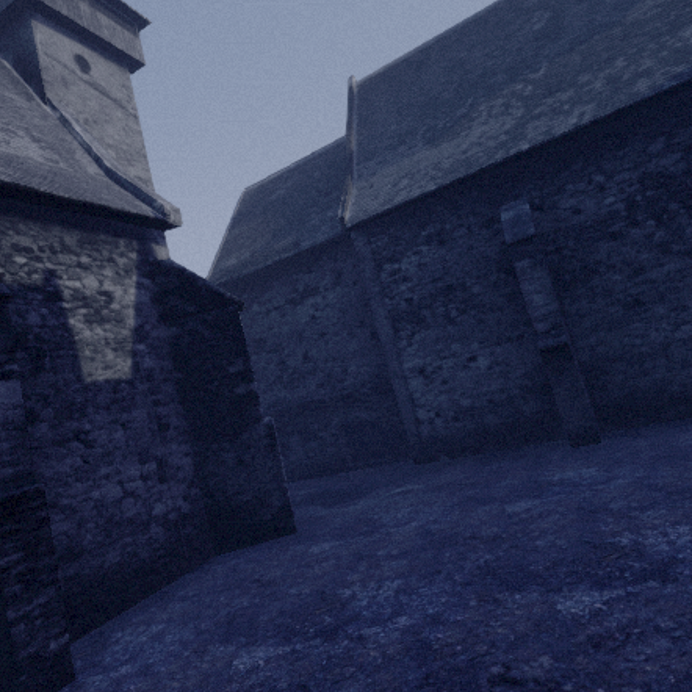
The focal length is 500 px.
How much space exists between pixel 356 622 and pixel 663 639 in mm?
2908

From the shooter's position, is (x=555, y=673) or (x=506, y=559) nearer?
(x=555, y=673)

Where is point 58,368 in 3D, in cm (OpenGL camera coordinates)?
(-467, -36, -797)

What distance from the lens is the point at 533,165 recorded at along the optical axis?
488 inches

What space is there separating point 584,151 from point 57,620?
13376 millimetres

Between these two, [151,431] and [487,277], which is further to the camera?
[487,277]

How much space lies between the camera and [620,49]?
40.6 ft

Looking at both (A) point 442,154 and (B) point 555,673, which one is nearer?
(B) point 555,673

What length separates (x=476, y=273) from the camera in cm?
1310

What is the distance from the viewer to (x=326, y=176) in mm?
17785

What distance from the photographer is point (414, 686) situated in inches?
168

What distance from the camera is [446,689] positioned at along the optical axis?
4.11 m

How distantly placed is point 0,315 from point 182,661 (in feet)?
15.7

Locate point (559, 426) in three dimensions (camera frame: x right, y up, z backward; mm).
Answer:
(5135, -1915, -12421)

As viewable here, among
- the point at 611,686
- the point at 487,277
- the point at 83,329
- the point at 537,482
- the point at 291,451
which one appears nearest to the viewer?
the point at 611,686

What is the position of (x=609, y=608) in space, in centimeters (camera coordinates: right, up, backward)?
(235, -233, -469)

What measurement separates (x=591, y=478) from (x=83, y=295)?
30.6ft

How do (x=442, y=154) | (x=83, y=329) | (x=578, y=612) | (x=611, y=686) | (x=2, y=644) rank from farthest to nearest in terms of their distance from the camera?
(x=442, y=154) > (x=83, y=329) > (x=2, y=644) > (x=578, y=612) > (x=611, y=686)

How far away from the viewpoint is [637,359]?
1164 centimetres

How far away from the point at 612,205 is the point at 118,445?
38.3ft

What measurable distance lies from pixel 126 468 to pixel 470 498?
20.1ft

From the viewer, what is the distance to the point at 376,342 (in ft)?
49.9

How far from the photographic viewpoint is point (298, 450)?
1651cm
